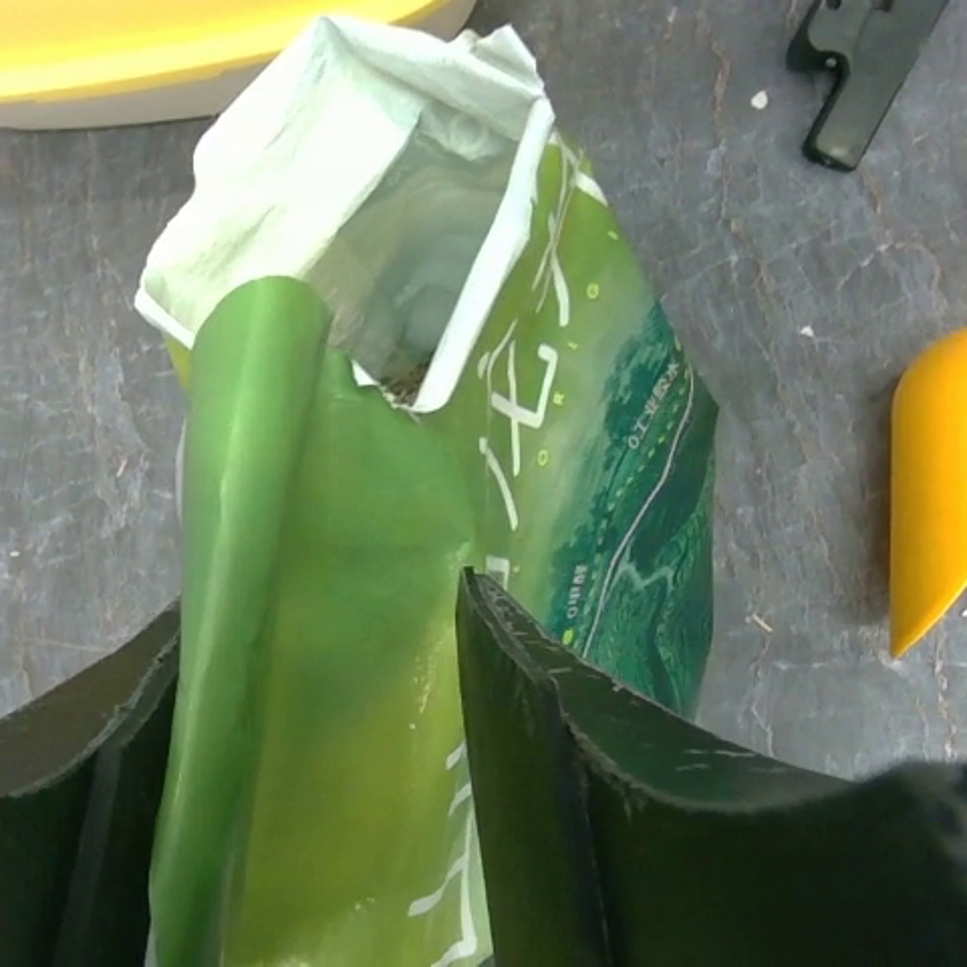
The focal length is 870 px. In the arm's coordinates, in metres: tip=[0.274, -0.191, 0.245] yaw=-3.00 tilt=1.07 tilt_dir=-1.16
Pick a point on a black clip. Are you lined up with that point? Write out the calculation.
Black clip: at (861, 39)
Spot straight below the gripper: (346, 594)
Gap right in the picture: about 0.111 m
Gap up in the picture: about 0.209 m
Picture right, in the arm's axes = (cos(yaw), sin(yaw)) = (cos(-3.00), sin(-3.00)) = (-0.990, -0.141)
Picture up, in the arm's axes = (-sin(yaw), cos(yaw)) = (0.141, -0.990)
Move = gap right * picture right + gap up * picture up = 0.111 * (-0.990, -0.141) + 0.209 * (0.141, -0.990) = (-0.080, -0.223) m
New position = tip + move = (0.274, -0.191) + (-0.080, -0.223) = (0.194, -0.414) m
Distance to move = sqrt((-0.080)^2 + (-0.223)^2) = 0.237 m
Lined up (within 0.02 m)? 0.237 >= 0.02, so no
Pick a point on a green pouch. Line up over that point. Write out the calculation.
Green pouch: at (452, 422)
Spot straight below the gripper: (346, 594)
Gap right in the picture: about 0.015 m
Gap up in the picture: about 0.030 m
Picture right, in the arm's axes = (cos(yaw), sin(yaw)) = (cos(-3.00), sin(-3.00)) = (-0.990, -0.141)
Picture up, in the arm's axes = (-sin(yaw), cos(yaw)) = (0.141, -0.990)
Move = gap right * picture right + gap up * picture up = 0.015 * (-0.990, -0.141) + 0.030 * (0.141, -0.990) = (-0.011, -0.032) m
New position = tip + move = (0.274, -0.191) + (-0.011, -0.032) = (0.263, -0.223) m
Distance to move = sqrt((-0.011)^2 + (-0.032)^2) = 0.034 m
Lined up before the move (within 0.02 m)? 0.034 >= 0.02, so no
